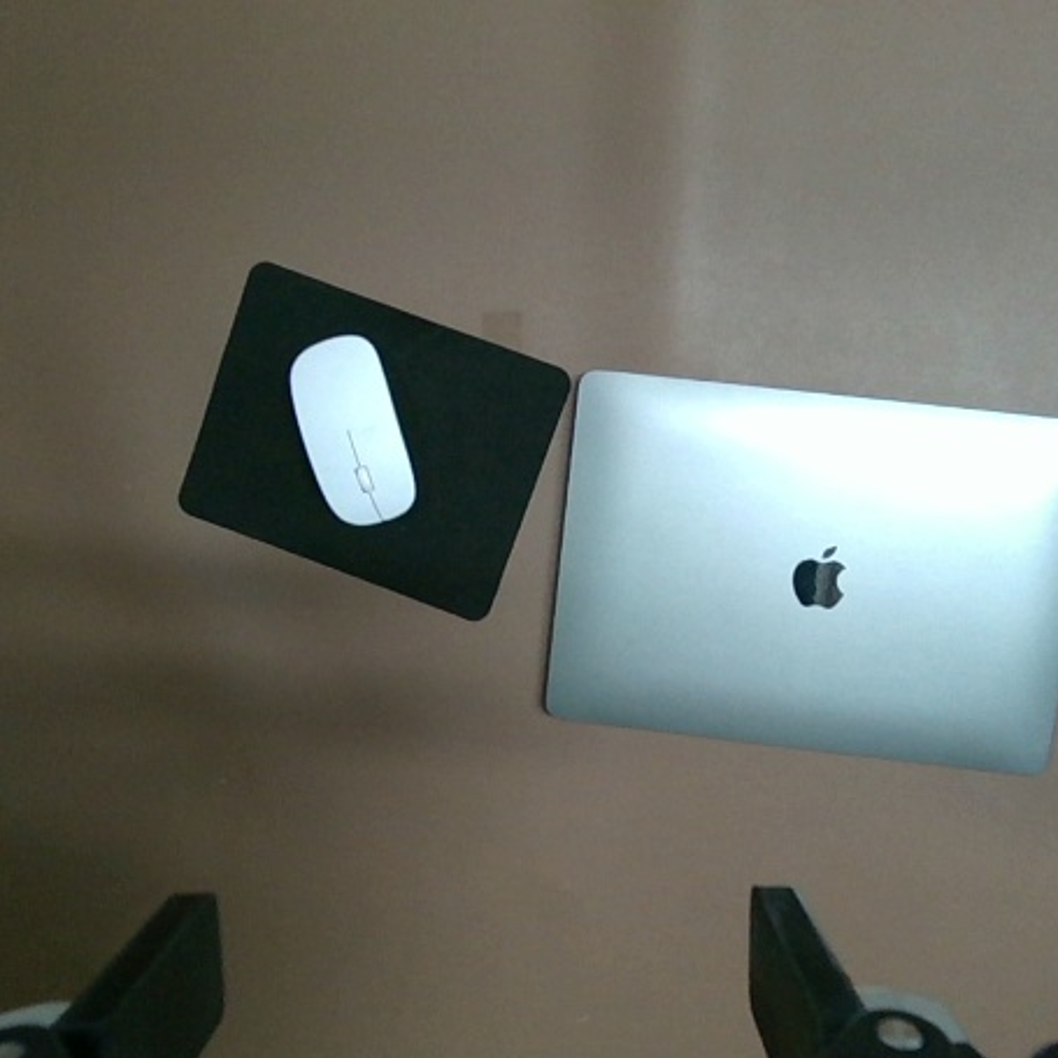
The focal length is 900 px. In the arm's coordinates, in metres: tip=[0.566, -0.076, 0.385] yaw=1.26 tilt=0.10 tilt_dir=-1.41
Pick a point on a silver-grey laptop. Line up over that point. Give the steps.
Silver-grey laptop: pixel (819, 570)
Spot straight below the gripper: (585, 587)
Offset right in the picture ≈ 0.138 m
Offset up in the picture ≈ 0.009 m
Picture right, in the arm's axes = (cos(yaw), sin(yaw)) = (cos(1.26), sin(1.26)) = (0.306, 0.952)
Picture up, in the arm's axes = (-sin(yaw), cos(yaw)) = (-0.952, 0.306)
Move = offset right × picture right + offset up × picture up = 0.138 × (0.306, 0.952) + 0.009 × (-0.952, 0.306) = (0.034, 0.134) m
New position = tip + move = (0.566, -0.076) + (0.034, 0.134) = (0.600, 0.058) m
Length of the move = √(0.034² + 0.134²) = 0.138 m
Already lined up (within 0.02 m)? 0.138 ≥ 0.02, so no
